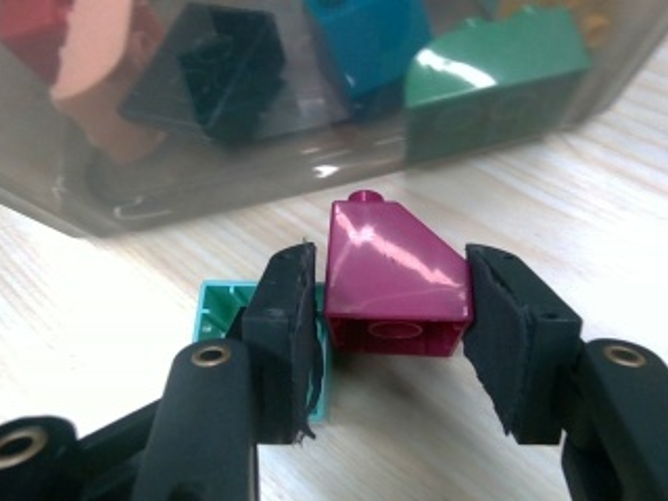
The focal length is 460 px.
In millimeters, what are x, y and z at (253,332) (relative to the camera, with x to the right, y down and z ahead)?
(-12, 13, 70)

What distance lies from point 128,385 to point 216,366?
8.1 centimetres

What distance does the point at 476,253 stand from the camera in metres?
0.09

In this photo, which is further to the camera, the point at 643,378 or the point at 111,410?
the point at 111,410

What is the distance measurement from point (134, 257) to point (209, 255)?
25mm

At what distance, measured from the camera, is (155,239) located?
0.15m

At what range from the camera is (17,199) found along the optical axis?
0.12m

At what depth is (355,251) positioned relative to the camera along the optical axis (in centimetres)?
9.0

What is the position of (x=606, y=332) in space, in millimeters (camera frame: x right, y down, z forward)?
(73, 22, 118)

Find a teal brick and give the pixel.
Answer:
(220, 312)

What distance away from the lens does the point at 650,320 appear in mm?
118

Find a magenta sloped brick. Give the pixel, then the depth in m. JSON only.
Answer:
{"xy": [391, 282], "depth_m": 0.087}

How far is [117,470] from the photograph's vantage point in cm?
6.2

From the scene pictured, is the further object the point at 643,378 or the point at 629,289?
the point at 629,289

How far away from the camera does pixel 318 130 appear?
0.13 meters

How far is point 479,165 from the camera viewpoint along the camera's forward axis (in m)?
0.14

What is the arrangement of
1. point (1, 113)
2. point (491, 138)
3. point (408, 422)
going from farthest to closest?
point (491, 138)
point (408, 422)
point (1, 113)

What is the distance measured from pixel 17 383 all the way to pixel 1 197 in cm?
5.6

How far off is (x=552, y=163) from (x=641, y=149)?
0.03 meters
